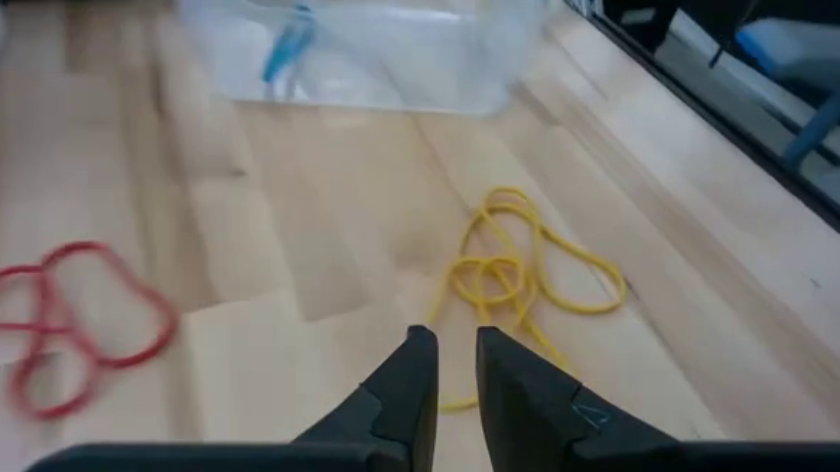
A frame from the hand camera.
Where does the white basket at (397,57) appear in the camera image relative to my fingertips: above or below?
above
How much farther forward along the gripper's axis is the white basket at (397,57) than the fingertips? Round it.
0.24 m
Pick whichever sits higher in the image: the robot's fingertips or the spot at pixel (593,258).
the spot at pixel (593,258)
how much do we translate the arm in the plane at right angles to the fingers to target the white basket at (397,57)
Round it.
0.02 m to the left, 0.08 m up
